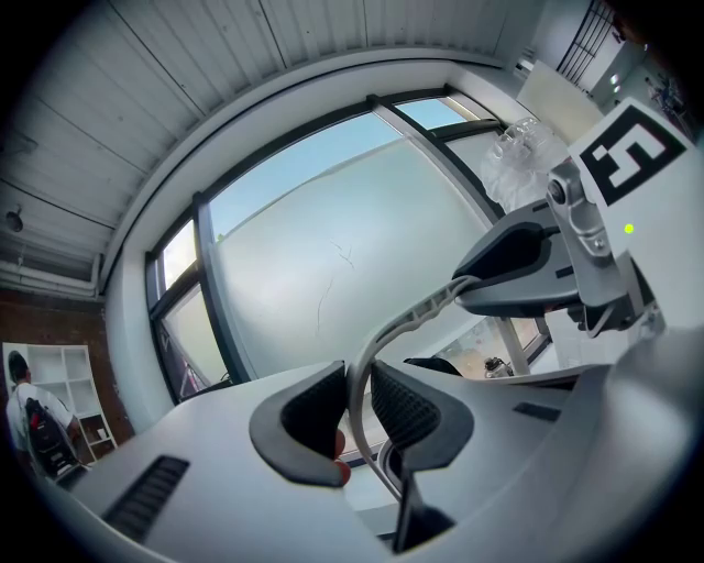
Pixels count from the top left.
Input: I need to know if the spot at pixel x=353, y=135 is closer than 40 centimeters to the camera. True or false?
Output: false
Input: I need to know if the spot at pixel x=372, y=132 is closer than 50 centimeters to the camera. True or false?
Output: false
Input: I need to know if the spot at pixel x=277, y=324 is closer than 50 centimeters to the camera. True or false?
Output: false
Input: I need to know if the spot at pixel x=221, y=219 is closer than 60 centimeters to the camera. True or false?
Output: false
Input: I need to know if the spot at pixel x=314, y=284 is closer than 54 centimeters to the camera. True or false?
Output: false
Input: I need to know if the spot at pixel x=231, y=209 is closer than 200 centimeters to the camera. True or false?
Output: true
